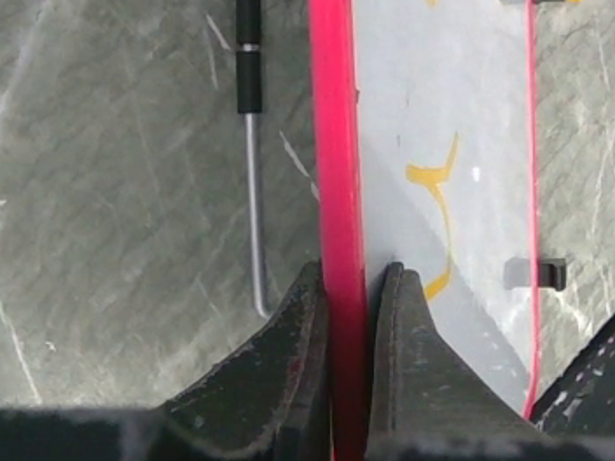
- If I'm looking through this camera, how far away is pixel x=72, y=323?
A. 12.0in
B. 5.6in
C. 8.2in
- A
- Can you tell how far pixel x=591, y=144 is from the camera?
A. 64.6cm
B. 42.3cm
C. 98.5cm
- B
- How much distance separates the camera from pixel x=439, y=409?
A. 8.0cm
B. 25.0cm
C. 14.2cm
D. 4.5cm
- A
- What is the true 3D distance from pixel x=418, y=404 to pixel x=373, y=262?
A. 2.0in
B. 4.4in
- A
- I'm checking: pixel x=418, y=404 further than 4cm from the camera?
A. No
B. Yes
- B
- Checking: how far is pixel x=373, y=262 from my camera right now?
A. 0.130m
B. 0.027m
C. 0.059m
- A
